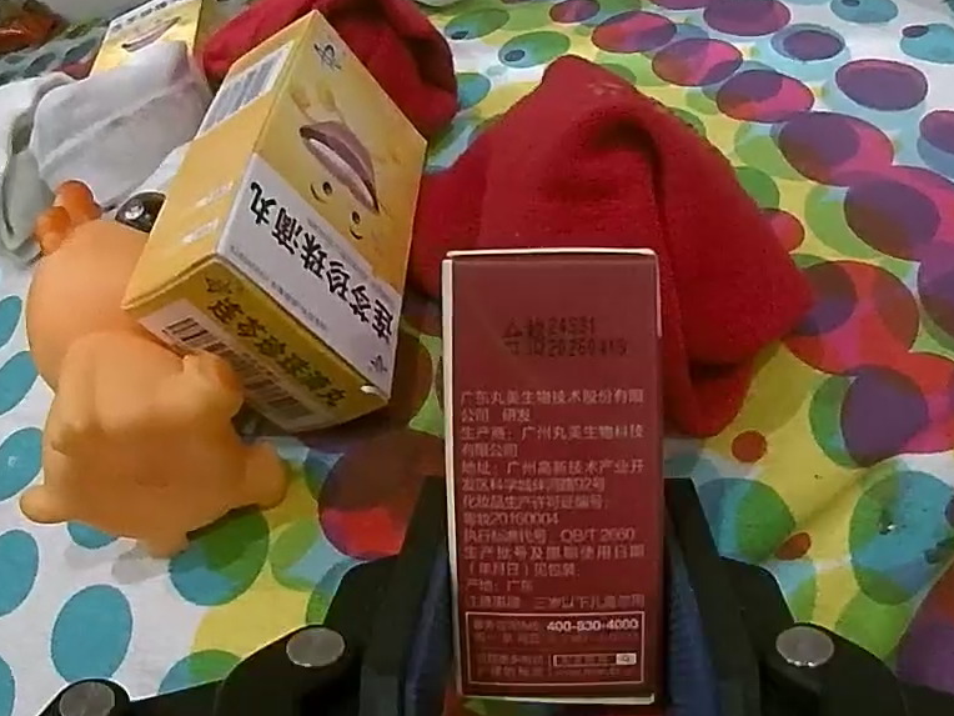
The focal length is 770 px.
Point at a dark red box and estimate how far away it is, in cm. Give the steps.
Position in the image: (548, 339)
Opposite edges: (449, 479), (662, 475)
Size in the image = sqrt((662 - 449)^2 + (479 - 475)^2) = 213 px
Real size ≈ 2.7 cm
Distance from the camera = focal length * real size / size in the image = 770 * 2.7 / 213 = 9.8 cm
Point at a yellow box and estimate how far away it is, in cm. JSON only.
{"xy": [271, 265], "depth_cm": 13.2}
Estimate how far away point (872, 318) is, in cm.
15.7
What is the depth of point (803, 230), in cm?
17.8
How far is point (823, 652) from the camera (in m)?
0.08
